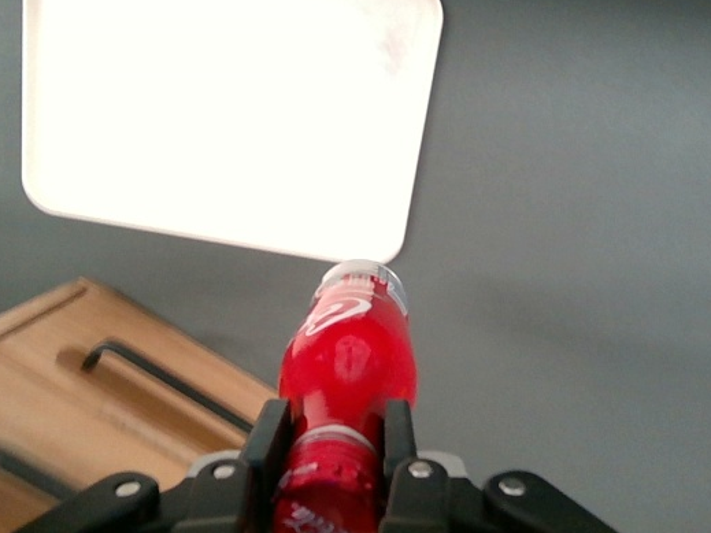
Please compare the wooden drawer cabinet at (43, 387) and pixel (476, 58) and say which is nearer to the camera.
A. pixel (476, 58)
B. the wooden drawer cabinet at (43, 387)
B
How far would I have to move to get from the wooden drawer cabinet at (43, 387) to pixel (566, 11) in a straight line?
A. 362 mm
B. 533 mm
B
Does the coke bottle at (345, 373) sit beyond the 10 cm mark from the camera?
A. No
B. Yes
B
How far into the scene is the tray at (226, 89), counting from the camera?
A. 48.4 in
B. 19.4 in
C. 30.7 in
B
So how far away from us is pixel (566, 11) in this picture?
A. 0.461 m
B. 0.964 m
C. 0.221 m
A
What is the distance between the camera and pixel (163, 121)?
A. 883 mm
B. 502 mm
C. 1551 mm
B
